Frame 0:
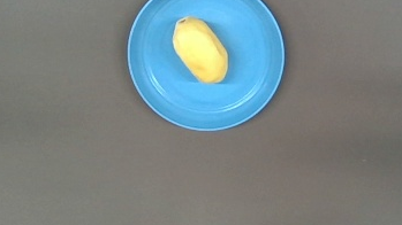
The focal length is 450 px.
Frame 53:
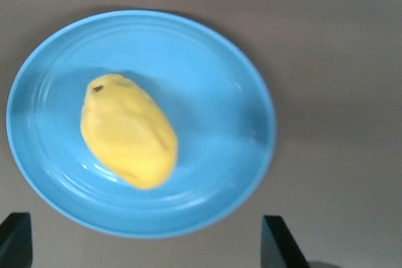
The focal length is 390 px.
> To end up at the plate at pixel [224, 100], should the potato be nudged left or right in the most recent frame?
right
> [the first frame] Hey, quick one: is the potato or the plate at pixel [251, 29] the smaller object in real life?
the potato
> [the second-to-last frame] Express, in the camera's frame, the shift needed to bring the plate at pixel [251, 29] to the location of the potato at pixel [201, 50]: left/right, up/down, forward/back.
left 2.4 inches, down 1.2 inches and back 1.5 inches
